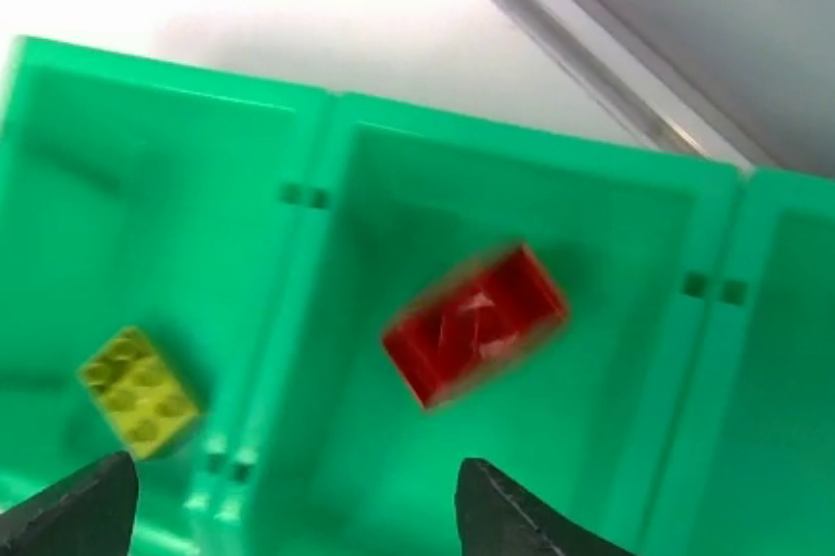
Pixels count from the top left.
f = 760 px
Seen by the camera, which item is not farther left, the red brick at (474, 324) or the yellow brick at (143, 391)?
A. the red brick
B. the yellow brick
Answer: A. the red brick
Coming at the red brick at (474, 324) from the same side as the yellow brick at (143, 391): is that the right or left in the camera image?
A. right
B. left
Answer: B. left
